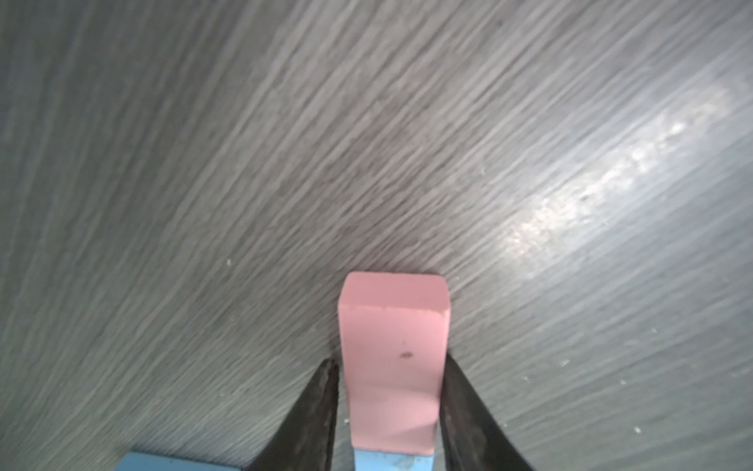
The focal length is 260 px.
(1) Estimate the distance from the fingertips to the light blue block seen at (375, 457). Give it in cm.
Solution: 2.6 cm
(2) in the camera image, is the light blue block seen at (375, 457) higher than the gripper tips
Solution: no
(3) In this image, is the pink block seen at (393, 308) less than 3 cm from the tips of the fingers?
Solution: no
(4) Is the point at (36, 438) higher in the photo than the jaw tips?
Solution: no
